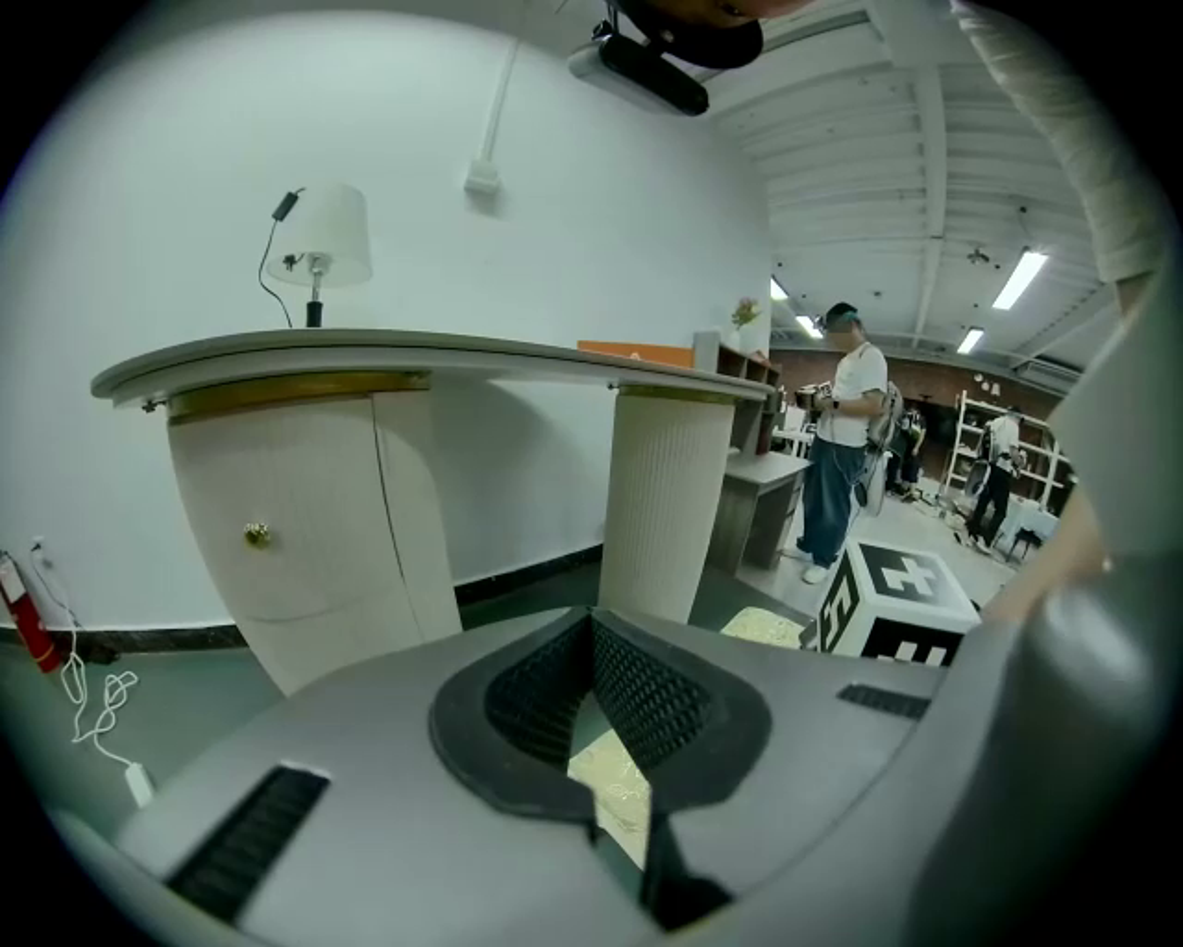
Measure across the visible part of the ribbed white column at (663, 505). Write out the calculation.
True span ≈ 25.3 cm
Edge pixels: (609, 497), (713, 513)
Span in the image = √((713 - 609)² + (513 - 497)²) = 105 px
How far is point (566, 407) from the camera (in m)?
0.91
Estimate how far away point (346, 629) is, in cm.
24.4
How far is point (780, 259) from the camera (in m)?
2.31
